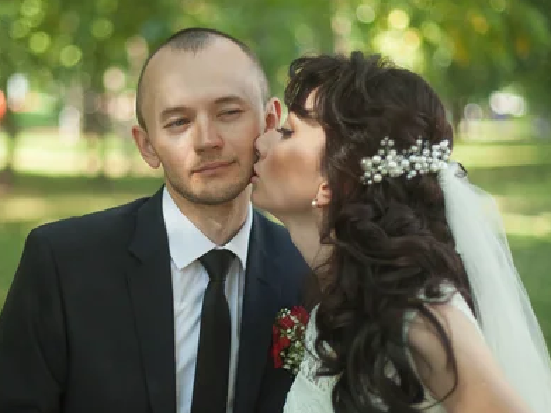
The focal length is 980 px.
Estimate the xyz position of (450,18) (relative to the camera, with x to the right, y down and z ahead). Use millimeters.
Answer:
(1385, -1487, 7815)

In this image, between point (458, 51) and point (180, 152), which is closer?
point (180, 152)

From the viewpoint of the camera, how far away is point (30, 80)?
923 inches

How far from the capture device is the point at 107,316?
301 cm

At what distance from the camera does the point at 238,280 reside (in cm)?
322

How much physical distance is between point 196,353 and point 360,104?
0.95 meters

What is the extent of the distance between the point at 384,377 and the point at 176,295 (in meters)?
0.86

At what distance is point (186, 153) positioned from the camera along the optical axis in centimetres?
302

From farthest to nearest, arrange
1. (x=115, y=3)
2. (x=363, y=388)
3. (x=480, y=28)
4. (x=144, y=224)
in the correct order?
(x=115, y=3) > (x=480, y=28) > (x=144, y=224) > (x=363, y=388)

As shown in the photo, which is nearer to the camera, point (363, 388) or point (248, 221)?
point (363, 388)

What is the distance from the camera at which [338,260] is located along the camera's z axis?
2.74 meters

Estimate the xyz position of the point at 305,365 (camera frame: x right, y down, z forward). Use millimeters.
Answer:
(90, 479, 2943)

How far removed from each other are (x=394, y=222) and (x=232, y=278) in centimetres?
74

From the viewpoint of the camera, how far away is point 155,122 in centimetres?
311

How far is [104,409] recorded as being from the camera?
297 centimetres

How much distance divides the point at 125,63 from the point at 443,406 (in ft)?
46.3

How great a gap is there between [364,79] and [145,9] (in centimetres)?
734

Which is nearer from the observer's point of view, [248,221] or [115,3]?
[248,221]

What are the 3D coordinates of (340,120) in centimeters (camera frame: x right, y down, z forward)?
(18, -24, 274)

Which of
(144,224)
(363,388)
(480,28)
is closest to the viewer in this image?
(363,388)

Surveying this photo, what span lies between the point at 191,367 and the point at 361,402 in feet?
2.22

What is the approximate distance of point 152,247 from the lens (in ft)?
10.2

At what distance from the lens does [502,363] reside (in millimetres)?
2773
